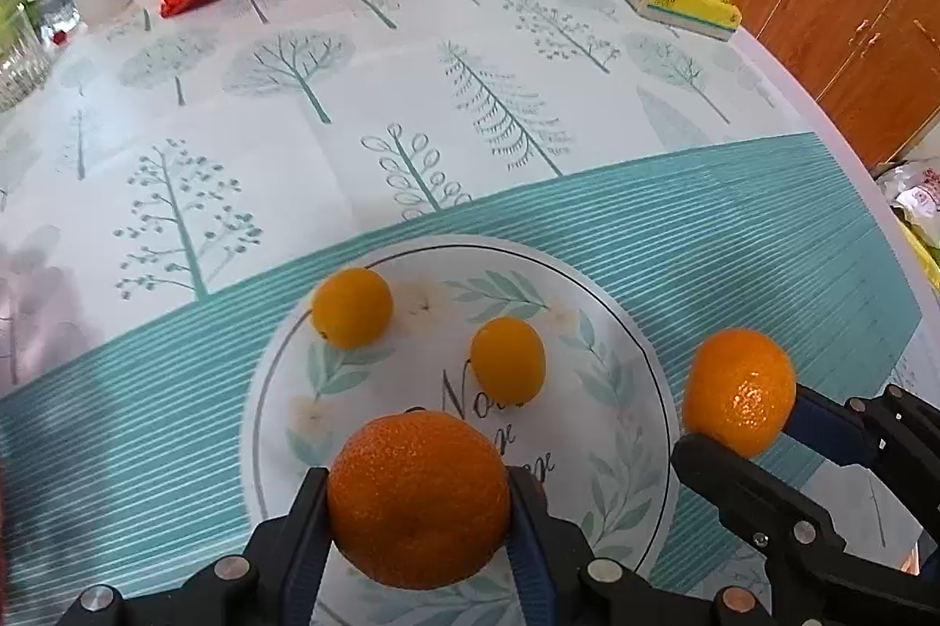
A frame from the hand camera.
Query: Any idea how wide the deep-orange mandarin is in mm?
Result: 41 mm
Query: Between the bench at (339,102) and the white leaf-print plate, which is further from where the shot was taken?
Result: The bench
